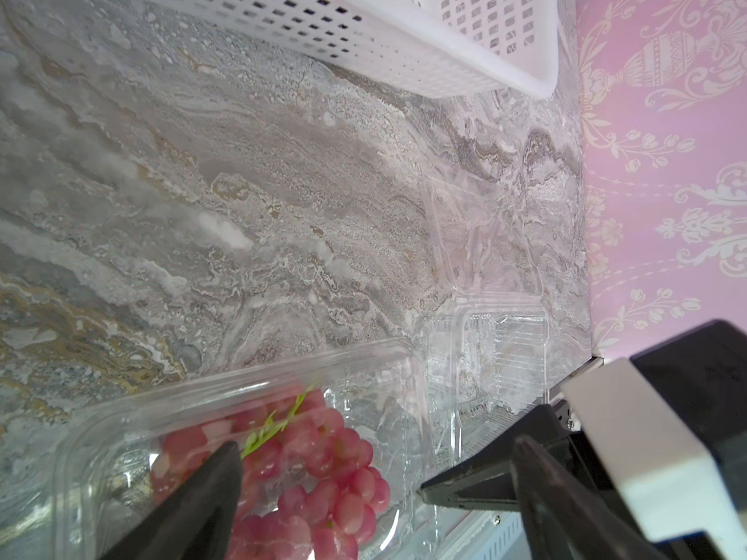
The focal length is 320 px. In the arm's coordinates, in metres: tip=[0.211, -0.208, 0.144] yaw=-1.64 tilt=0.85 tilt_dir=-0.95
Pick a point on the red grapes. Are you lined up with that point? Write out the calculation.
Red grapes: pixel (322, 465)
Where the gripper would land if lowered vertically: (237, 367)
Offset right in the picture ≈ 0.035 m
Offset up in the picture ≈ -0.052 m
Picture right, in the arm's axes = (cos(yaw), sin(yaw)) = (cos(-1.64), sin(-1.64)) = (-0.069, -0.998)
Picture up, in the arm's axes = (-sin(yaw), cos(yaw)) = (0.998, -0.069)
Move = offset right × picture right + offset up × picture up = 0.035 × (-0.069, -0.998) + (-0.052) × (0.998, -0.069) = (-0.054, -0.031) m
Target = tip + move = (0.211, -0.208) + (-0.054, -0.031) = (0.157, -0.239) m
Distance to move = √((-0.054)² + (-0.031)²) = 0.062 m
Lined up (within 0.02 m)? 0.062 ≥ 0.02, so no
